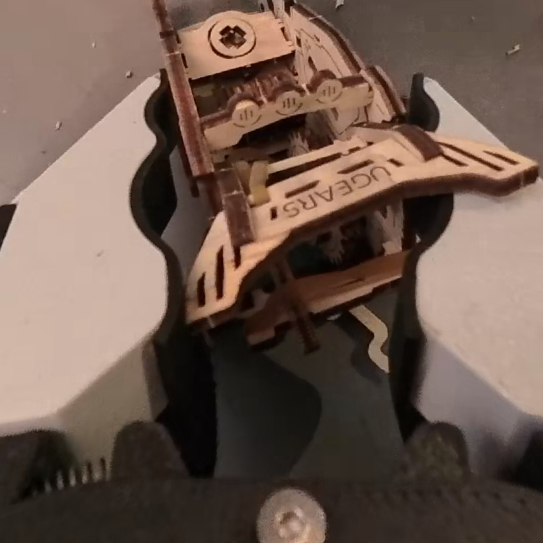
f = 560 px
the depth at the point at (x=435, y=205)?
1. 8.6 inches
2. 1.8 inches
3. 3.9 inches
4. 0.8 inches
3.
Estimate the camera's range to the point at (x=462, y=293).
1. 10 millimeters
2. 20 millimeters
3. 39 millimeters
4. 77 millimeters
4.
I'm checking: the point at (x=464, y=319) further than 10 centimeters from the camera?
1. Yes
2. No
2.
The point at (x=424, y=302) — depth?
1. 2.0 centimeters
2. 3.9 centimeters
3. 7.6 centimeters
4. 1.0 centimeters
3.
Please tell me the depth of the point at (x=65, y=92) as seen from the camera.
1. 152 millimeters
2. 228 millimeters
1.
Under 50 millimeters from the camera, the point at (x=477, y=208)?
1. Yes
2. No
2.
